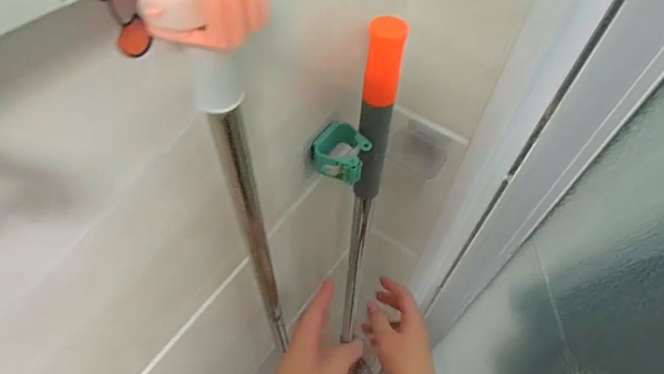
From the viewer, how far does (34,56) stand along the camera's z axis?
0.491 ft

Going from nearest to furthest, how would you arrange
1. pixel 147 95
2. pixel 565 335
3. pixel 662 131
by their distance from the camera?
pixel 147 95 < pixel 662 131 < pixel 565 335

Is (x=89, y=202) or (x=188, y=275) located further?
(x=188, y=275)

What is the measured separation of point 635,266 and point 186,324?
41.1cm

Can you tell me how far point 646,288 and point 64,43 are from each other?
0.470 m

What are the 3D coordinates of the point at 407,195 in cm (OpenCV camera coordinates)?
(10.2, 1.2, 57.0)

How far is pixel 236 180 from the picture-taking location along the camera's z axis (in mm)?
269

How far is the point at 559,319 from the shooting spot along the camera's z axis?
0.529m

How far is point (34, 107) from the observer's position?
0.526ft

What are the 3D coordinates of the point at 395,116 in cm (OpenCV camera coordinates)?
(8.0, -8.8, 53.3)

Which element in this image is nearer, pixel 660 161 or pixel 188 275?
pixel 188 275

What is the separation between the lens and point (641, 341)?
39.3 cm

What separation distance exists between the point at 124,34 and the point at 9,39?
47 mm

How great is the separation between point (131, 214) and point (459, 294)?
82.9cm

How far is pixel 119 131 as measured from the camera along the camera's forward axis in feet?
0.660

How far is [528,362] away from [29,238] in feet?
2.040

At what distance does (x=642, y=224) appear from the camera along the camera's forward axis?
388mm

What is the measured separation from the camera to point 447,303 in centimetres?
99.1

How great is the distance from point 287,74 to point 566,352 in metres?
0.470

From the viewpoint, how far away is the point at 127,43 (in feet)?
0.597

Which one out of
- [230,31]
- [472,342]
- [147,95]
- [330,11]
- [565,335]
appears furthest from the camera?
[472,342]

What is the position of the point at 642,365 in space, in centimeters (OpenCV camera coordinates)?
(28.6, 16.5, 39.2)
